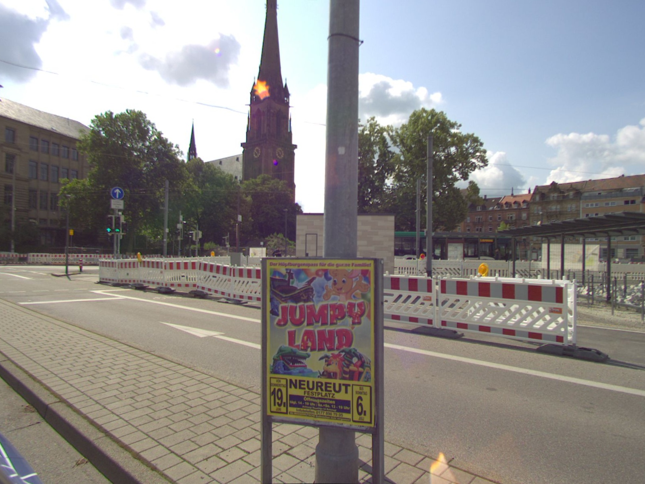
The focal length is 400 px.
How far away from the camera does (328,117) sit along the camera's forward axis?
2.15 meters

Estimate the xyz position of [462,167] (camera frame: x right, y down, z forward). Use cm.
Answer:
(1763, -911, 5089)

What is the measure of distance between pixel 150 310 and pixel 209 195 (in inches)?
2132

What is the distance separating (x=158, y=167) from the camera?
5414 centimetres

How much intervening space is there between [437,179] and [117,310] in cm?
4719

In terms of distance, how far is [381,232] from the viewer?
14820mm

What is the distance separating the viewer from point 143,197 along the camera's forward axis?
53.3m

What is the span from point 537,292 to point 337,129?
570 centimetres

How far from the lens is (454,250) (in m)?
30.8

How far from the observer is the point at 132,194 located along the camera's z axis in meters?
57.5

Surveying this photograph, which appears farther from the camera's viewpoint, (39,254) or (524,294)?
(39,254)

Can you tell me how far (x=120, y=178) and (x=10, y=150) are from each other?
20.2m

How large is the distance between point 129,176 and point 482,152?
4568cm

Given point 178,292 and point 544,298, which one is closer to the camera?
point 544,298

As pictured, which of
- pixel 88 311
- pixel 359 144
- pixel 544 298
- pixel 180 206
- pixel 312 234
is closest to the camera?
pixel 359 144

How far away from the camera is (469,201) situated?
184 ft

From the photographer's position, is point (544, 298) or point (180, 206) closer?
point (544, 298)

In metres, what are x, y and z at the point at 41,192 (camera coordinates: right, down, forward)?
(-44.13, -7.61, 62.29)

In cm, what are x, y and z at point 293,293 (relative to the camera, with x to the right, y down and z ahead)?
(-108, 185, 1497)

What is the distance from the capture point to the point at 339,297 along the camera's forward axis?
14831 millimetres

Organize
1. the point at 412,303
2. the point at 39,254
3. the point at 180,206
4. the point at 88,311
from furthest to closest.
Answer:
the point at 180,206
the point at 39,254
the point at 412,303
the point at 88,311

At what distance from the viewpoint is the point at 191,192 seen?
58673 mm

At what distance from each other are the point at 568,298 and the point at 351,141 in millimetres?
5719
